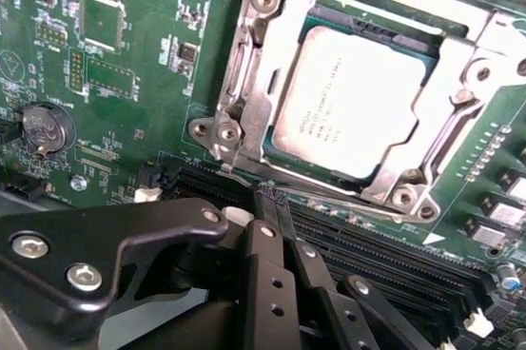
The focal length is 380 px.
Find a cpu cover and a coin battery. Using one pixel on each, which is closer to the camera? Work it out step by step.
Cpu cover: pixel (410, 182), depth: about 13.7 cm
Coin battery: pixel (47, 128), depth: about 16.0 cm
Depths: 13.7 < 16.0
Answer: cpu cover
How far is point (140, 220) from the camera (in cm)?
9.6
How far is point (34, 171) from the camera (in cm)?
18.4
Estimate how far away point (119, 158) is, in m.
0.167
